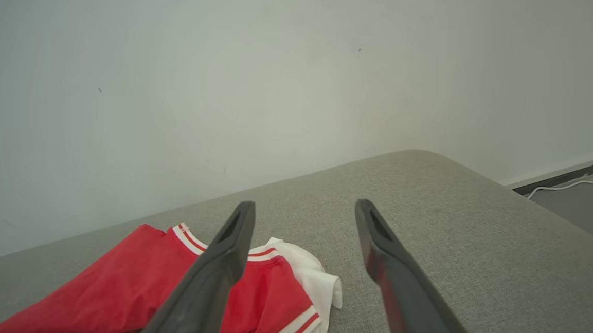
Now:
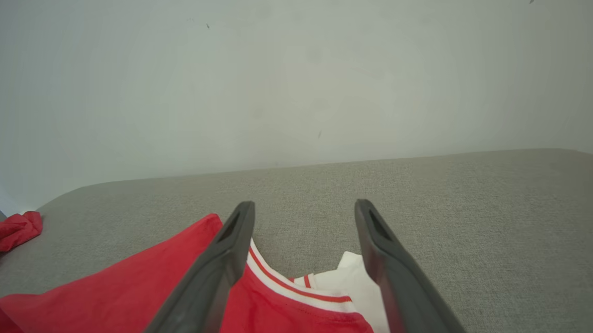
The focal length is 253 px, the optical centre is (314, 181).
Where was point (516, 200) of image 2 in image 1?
[361, 190]
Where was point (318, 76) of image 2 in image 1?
[211, 121]
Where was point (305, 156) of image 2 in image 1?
[214, 192]
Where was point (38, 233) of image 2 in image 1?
out of view
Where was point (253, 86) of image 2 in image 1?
[151, 136]
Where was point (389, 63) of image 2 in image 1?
[268, 104]
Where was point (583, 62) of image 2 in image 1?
[407, 86]
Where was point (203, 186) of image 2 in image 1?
[107, 235]
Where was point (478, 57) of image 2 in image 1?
[334, 92]
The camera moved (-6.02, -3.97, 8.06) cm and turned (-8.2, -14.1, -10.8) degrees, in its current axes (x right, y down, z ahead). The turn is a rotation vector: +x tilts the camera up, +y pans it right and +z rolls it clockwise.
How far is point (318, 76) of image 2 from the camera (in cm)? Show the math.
Same point in image 1: (211, 121)
Lens distortion: small
With the camera's turn undone = (211, 121) rotated by (8.2, 14.1, 10.8) degrees = (291, 74)
Disparity in x = 291 − 318 = -27 px
Pixels from centre = 291 − 314 = -23 px
Depth = (focal length × move right − pixels from centre × move ahead) / disparity = (253 × (-6.02) − (-23) × 8.06) / (-27) = (-1523.06 − (-185.38)) / (-27) = -1337.68 / (-27) = 49.5 cm
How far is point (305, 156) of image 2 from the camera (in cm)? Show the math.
Same point in image 1: (214, 192)
Lens distortion: small
With the camera's turn undone = (214, 192) rotated by (8.2, 14.1, 10.8) degrees = (283, 144)
Disparity in x = 283 − 305 = -22 px
Pixels from centre = 283 − 314 = -31 px
Depth = (focal length × move right − pixels from centre × move ahead) / disparity = (253 × (-6.02) − (-31) × 8.06) / (-22) = (-1523.06 − (-249.86)) / (-22) = -1273.2 / (-22) = 57.9 cm
